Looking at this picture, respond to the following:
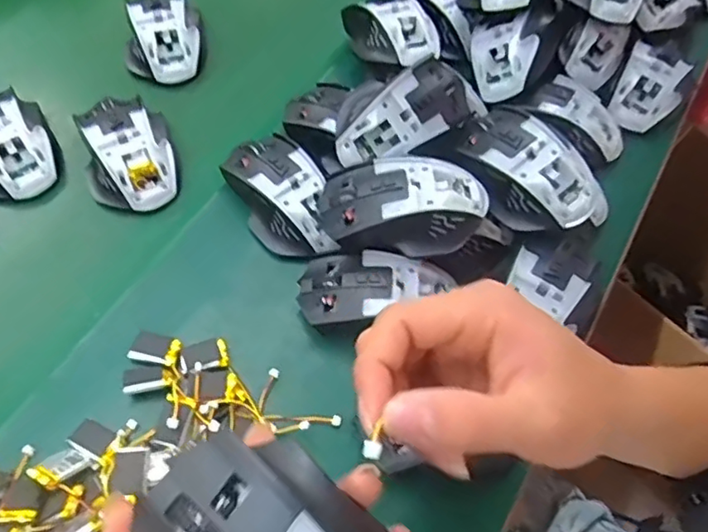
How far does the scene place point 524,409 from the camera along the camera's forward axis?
0.218 meters

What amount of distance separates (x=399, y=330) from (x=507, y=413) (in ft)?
0.159

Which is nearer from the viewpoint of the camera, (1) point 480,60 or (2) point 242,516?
(2) point 242,516

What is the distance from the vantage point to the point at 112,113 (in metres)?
0.475

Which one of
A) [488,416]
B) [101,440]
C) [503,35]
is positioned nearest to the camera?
[488,416]

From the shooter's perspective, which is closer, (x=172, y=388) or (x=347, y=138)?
(x=172, y=388)

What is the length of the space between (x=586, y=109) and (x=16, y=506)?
51.3cm

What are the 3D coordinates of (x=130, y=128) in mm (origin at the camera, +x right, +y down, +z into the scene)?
(-178, -110, 466)

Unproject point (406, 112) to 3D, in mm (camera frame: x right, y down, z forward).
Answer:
(39, -114, 448)

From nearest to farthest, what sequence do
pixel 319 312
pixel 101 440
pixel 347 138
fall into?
pixel 101 440, pixel 319 312, pixel 347 138

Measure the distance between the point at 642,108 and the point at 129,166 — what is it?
451 millimetres

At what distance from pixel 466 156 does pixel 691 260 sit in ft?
3.246

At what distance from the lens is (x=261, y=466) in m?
0.198

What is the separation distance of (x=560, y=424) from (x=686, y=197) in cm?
108.7

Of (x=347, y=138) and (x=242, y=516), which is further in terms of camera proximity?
(x=347, y=138)

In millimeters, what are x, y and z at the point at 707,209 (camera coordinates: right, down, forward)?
(660, -106, 1157)

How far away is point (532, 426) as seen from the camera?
217mm

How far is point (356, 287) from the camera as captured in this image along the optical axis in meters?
0.405

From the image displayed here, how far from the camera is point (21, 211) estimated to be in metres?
0.463

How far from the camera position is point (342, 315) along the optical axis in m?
0.403

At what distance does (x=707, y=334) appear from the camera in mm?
1229

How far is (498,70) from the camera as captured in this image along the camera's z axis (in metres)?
0.527

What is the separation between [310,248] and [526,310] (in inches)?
8.99
